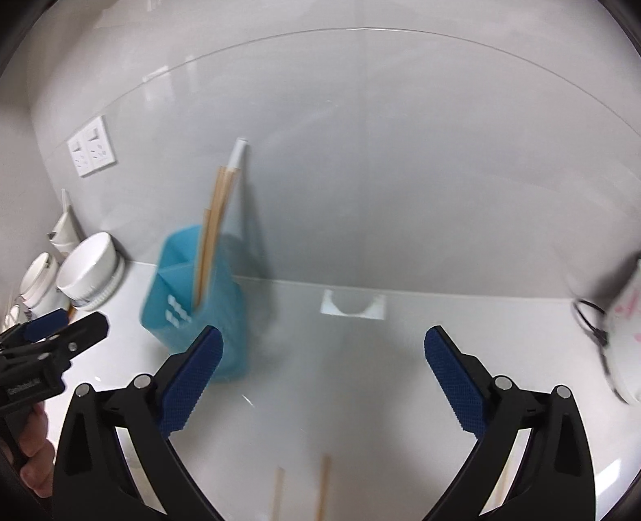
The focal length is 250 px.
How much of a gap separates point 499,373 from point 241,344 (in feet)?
1.12

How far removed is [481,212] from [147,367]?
49.9cm

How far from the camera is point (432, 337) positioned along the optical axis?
99mm

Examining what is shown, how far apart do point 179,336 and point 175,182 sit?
21.5 cm

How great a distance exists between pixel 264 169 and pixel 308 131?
0.223 feet

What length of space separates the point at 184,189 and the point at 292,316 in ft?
0.78

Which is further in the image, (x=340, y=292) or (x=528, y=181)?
(x=340, y=292)

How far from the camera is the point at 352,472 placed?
0.626 ft

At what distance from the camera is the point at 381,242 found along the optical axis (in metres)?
0.30

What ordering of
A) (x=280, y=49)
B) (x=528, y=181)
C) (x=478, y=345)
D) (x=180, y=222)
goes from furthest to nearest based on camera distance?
(x=180, y=222) > (x=478, y=345) > (x=528, y=181) > (x=280, y=49)

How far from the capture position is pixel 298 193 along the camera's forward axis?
11.01 inches

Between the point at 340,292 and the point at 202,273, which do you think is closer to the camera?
the point at 202,273

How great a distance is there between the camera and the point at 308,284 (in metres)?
0.39

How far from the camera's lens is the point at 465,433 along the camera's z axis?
0.655 ft

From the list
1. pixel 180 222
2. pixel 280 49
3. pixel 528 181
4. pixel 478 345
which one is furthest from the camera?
pixel 180 222

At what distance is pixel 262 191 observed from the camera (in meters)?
0.29

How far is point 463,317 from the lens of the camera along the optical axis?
1.035 ft

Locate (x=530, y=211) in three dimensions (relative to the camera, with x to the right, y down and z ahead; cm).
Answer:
(25.3, -6.0, 22.1)

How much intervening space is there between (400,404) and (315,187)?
0.868 ft

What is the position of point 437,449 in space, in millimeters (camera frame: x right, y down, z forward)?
(126, 207, 194)

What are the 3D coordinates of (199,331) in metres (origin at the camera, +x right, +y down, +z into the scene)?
(-0.112, 0.066, 0.207)

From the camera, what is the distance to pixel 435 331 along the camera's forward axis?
9.7 cm
